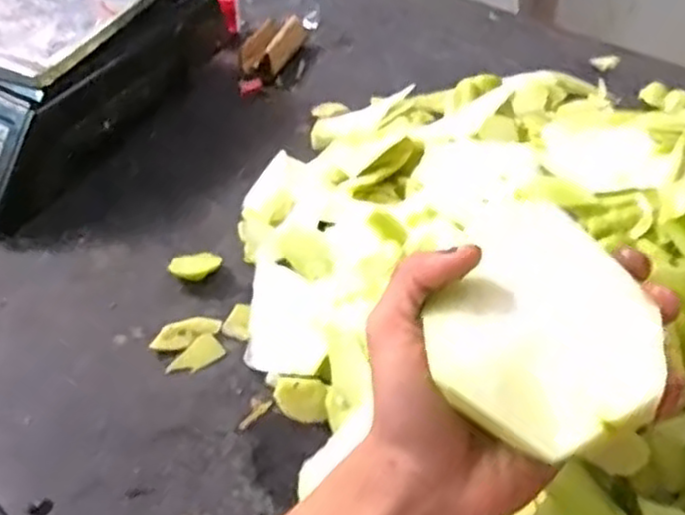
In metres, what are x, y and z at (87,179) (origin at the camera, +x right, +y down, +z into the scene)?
(-0.217, -0.067, 0.599)

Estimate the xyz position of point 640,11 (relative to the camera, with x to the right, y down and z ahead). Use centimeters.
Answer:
(57.3, -48.5, 149.6)

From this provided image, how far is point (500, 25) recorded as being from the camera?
0.843 metres

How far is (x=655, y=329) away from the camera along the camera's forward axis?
0.301 meters

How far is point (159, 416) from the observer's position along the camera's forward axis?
465mm

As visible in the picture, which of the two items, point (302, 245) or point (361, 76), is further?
point (361, 76)

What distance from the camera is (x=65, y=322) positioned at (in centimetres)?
51.3

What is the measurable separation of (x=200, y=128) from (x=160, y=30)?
9.8cm

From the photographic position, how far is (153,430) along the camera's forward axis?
0.457m

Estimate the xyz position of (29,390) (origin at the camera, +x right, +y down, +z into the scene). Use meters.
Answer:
(-0.209, 0.088, 0.474)

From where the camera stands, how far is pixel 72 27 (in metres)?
0.594

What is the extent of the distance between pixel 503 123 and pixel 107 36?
1.099 feet

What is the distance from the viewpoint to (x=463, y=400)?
295 millimetres

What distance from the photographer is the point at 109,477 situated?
43.2 centimetres

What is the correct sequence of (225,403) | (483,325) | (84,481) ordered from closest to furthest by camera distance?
(483,325)
(84,481)
(225,403)

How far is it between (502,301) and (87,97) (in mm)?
418

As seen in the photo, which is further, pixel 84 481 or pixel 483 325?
pixel 84 481

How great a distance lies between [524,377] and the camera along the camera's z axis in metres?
0.297

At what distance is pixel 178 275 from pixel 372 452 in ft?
0.908

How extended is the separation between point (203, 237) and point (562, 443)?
1.248ft

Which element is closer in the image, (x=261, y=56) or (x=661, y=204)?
(x=661, y=204)

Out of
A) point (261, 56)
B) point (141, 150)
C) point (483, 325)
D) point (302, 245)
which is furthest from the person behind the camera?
point (261, 56)

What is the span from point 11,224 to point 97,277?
96 mm
